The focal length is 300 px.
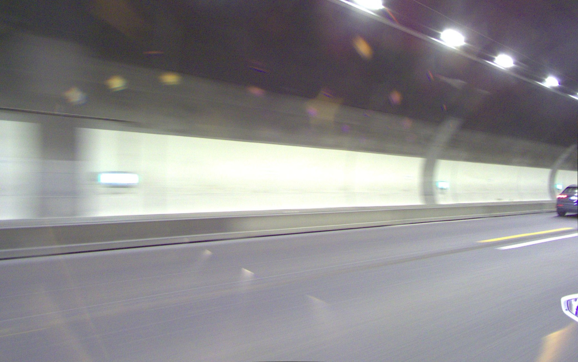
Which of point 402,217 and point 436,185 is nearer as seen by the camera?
point 402,217

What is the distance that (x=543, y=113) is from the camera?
71.0 ft

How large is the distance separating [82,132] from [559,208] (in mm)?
19882

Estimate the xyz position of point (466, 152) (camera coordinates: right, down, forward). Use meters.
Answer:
(12.67, -2.12, 21.37)

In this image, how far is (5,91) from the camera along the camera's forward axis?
873 centimetres

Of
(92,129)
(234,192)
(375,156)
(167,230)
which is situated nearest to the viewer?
(167,230)

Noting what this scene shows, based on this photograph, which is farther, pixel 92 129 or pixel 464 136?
pixel 464 136

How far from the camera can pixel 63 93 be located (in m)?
9.37

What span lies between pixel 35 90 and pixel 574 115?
3388 centimetres

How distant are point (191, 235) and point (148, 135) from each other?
595cm

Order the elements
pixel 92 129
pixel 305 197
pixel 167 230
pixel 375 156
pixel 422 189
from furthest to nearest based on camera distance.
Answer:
1. pixel 422 189
2. pixel 375 156
3. pixel 305 197
4. pixel 92 129
5. pixel 167 230

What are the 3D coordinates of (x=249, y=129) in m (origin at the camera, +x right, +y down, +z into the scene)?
(-1.81, -2.25, 12.86)

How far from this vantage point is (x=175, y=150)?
1174cm

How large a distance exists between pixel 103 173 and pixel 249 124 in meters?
5.77

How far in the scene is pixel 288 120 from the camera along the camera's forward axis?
44.3 feet

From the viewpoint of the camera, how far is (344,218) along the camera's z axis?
9212mm

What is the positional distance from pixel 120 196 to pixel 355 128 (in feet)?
36.6

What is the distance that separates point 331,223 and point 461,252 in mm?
3491

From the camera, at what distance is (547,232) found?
946 cm

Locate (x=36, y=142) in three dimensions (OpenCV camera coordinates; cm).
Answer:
(-820, -126, 956)

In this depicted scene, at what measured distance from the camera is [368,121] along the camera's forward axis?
15624mm

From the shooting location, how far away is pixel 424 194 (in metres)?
19.8

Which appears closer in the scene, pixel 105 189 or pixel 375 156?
pixel 105 189
